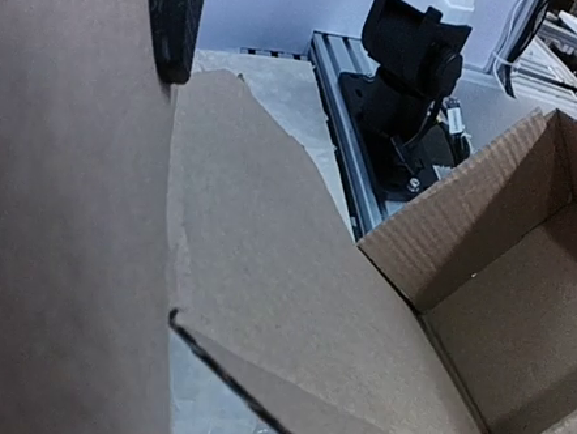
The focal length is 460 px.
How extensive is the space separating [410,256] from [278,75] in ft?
1.186

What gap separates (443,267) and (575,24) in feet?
3.963

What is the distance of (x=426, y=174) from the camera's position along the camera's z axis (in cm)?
42.5

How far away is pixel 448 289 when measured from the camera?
0.217m

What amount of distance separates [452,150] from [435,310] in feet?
0.997

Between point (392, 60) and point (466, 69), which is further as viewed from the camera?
point (466, 69)

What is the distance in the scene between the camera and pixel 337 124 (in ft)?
1.544

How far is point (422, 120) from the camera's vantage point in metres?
0.432

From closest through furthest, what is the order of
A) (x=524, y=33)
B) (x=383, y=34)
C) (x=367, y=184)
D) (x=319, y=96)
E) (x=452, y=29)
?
(x=452, y=29), (x=383, y=34), (x=367, y=184), (x=319, y=96), (x=524, y=33)

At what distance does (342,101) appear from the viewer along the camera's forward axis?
19.60 inches

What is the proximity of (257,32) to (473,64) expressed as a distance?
332 mm

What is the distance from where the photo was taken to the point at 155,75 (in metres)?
0.082

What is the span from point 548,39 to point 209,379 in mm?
1148

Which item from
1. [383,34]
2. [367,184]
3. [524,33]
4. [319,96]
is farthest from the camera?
[524,33]

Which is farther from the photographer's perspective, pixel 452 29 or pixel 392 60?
pixel 392 60

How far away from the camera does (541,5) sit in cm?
55.1

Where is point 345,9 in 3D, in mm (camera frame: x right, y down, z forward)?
(77, -283, 586)

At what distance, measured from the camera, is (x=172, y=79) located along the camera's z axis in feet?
0.288

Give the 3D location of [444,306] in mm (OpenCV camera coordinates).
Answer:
(77, 43, 216)

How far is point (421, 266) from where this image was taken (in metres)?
0.208

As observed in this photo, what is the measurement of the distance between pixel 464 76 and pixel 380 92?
27.4cm

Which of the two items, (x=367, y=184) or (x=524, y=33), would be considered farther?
(x=524, y=33)

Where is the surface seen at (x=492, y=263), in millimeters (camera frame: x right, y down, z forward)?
(102, 22, 214)
